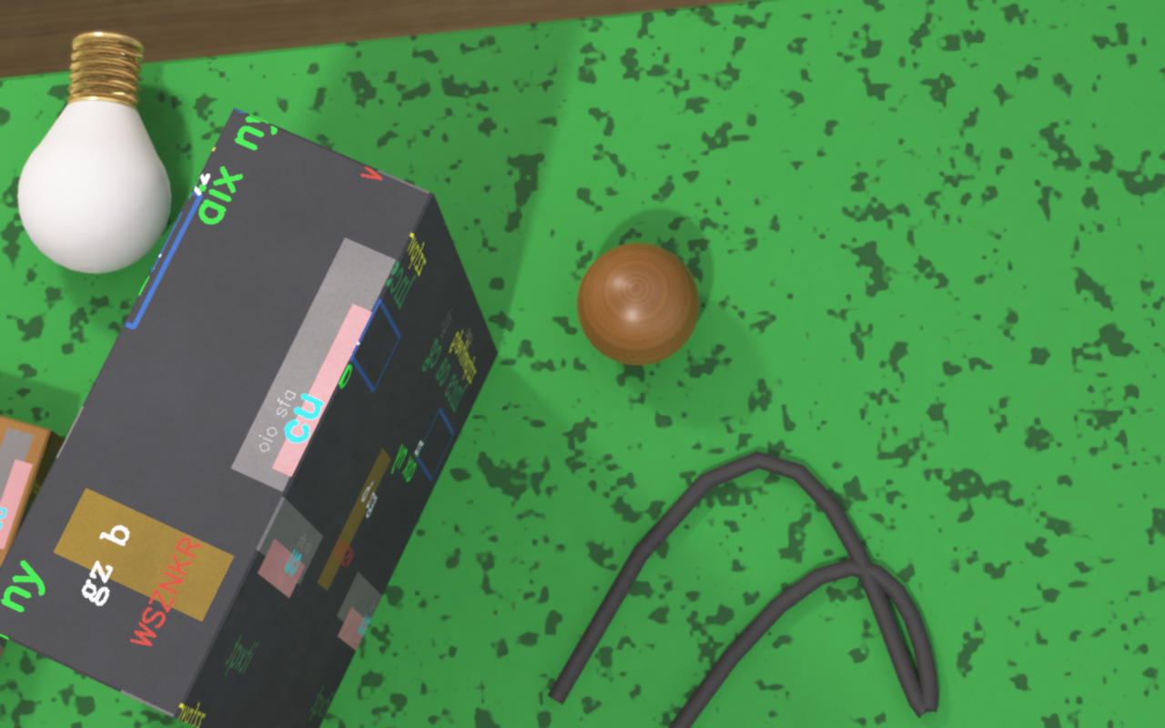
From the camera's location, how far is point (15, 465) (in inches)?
34.69

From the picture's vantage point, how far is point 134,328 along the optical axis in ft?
2.345

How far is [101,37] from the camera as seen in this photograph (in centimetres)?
90.6

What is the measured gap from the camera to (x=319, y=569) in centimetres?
78.1

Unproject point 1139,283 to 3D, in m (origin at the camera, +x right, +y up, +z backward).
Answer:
(0.197, 0.028, -0.903)

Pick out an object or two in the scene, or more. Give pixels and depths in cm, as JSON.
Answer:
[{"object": "ball", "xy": [638, 304], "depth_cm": 86.9}]

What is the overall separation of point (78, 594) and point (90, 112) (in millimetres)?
251

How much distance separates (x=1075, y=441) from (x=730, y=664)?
0.473 feet

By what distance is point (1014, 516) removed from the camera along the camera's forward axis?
2.910ft

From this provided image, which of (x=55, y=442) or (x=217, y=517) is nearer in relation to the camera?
(x=217, y=517)

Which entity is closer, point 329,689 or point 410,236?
point 410,236

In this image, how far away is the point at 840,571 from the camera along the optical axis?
2.888 ft

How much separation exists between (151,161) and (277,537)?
0.229 m

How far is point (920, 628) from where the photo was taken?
0.874 metres

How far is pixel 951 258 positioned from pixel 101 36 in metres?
0.312

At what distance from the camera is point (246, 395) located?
0.709 m

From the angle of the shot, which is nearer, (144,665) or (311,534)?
(144,665)

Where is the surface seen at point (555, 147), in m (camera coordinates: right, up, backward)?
(-0.010, 0.079, -0.927)
